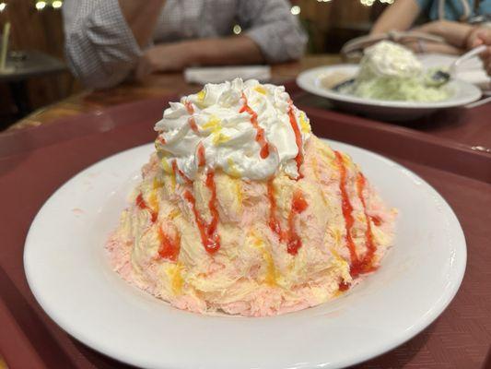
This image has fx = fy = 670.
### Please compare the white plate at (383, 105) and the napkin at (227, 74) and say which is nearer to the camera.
The white plate

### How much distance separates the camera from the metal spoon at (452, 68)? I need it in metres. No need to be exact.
Approx. 1.02 m

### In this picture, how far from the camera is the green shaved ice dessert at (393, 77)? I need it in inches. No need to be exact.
Approx. 38 in

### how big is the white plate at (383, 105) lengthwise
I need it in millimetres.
Approx. 245 mm

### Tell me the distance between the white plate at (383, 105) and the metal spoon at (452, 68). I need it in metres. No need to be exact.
Approx. 0.20 m

